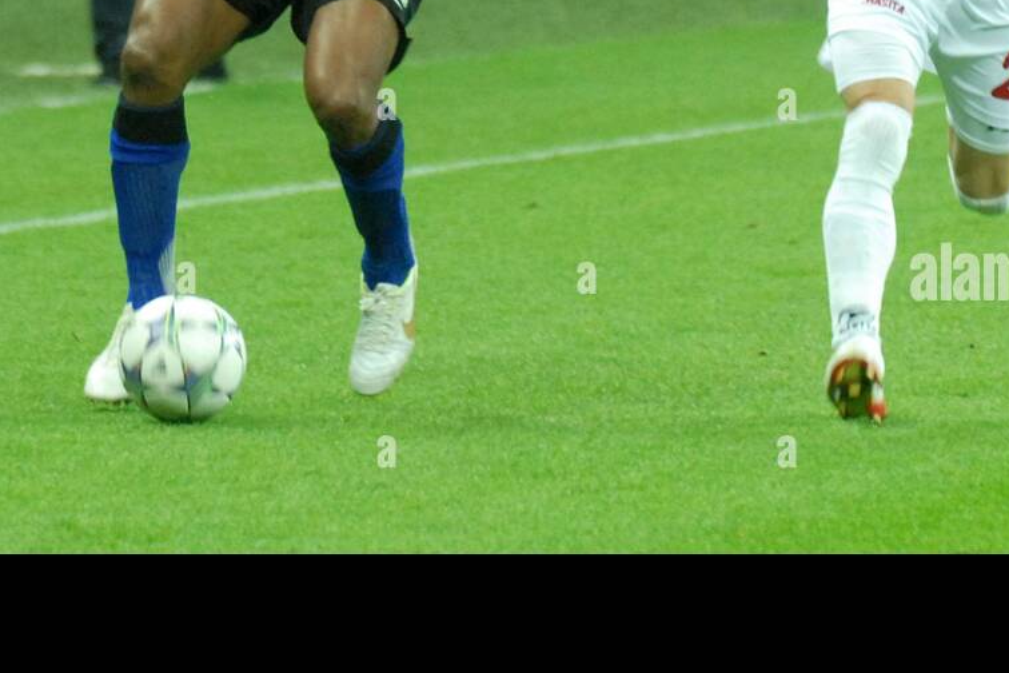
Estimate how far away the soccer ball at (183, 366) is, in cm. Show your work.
Opposite edges: (118, 358), (247, 358)
Actual size ~ 27.9 cm
Apparent size = 247 - 118 = 129 px
Focal length ~ 3350 px
Distance = focal length * actual size / apparent size = 3350 * 27.9 / 129 = 724.5 cm
